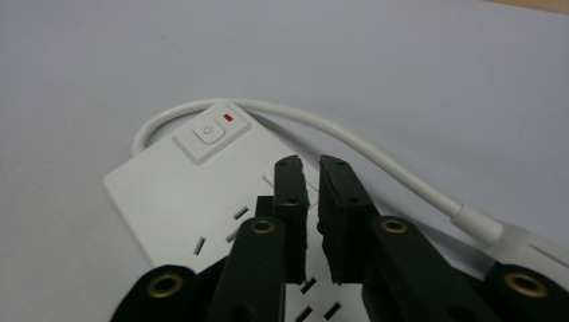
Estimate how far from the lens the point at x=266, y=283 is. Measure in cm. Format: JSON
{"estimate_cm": 5.5}
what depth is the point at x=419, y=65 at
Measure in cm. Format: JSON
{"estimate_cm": 22.6}
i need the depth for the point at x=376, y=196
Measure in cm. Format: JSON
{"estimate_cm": 16.5}
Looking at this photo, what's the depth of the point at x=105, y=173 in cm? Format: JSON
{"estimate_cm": 18.8}
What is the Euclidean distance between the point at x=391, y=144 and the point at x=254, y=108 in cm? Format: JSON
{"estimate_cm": 9.2}
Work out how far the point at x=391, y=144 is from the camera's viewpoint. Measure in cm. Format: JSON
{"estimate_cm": 18.5}
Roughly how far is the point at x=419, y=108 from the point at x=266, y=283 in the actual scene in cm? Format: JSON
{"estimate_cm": 18.5}
